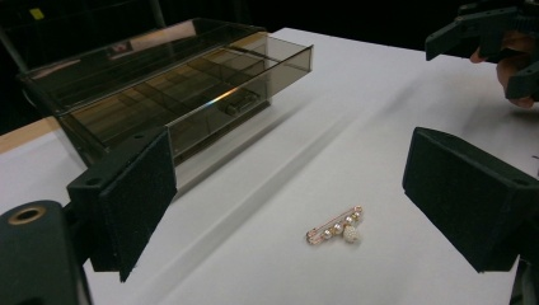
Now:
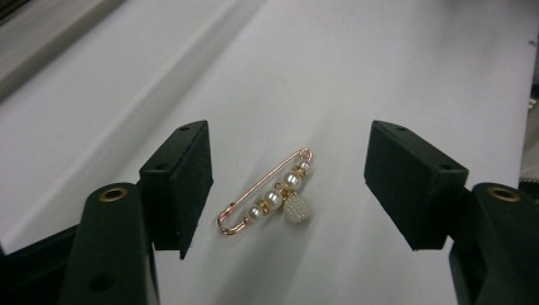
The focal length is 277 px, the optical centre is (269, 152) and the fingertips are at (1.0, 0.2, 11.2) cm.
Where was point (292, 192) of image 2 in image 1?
[349, 225]
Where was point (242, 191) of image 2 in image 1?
[320, 223]
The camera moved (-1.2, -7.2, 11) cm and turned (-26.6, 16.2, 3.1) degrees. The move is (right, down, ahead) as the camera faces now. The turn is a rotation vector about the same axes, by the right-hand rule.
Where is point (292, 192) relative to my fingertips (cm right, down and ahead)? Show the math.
Match in image 1: (349, 225)
Lens distortion: small
Without the rotation = (349, 225) rotated by (26.6, -16.2, -3.1) degrees = (267, 91)
Shift in y = 91 - 192 = -101 px
Pixels from centre = 91 - 152 = -61 px
Depth = (focal length * move down - pixels from centre * move ahead) / shift = (277 * (-7.2) - (-61) * 11) / (-101) = (-1994.4 - (-671)) / (-101) = -1323.4 / (-101) = 13.1 cm
Right of the camera = (x - centre x) * depth / focal length = (292 - 269) * 13.1 / 277 = 1.1 cm
Down from the camera = (y - centre y) * depth / focal length = (192 - 152) * 13.1 / 277 = 1.9 cm
From the fingertips = (right, down, depth) - fingertips = (1.1, 1.9, 13.1) - (1.0, 0.2, 11.2) = (0.1, 1.7, 1.9) cm
Between the fingers? no
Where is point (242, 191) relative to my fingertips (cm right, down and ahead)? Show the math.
Match in image 1: (320, 223)
Lens distortion: small
Without the rotation = (320, 223) rotated by (26.6, -16.2, -3.1) degrees = (240, 90)
Shift in y = 90 - 191 = -101 px
Pixels from centre = 90 - 152 = -62 px
Depth = (focal length * move down - pixels from centre * move ahead) / shift = (277 * (-7.2) - (-62) * 11) / (-101) = (-1994.4 - (-682)) / (-101) = -1312.4 / (-101) = 13.0 cm
Right of the camera = (x - centre x) * depth / focal length = (242 - 269) * 13.0 / 277 = -1.3 cm
Down from the camera = (y - centre y) * depth / focal length = (191 - 152) * 13.0 / 277 = 1.8 cm
From the fingertips = (right, down, depth) - fingertips = (-1.3, 1.8, 13.0) - (1.0, 0.2, 11.2) = (-2.3, 1.6, 1.8) cm
Between the fingers? no
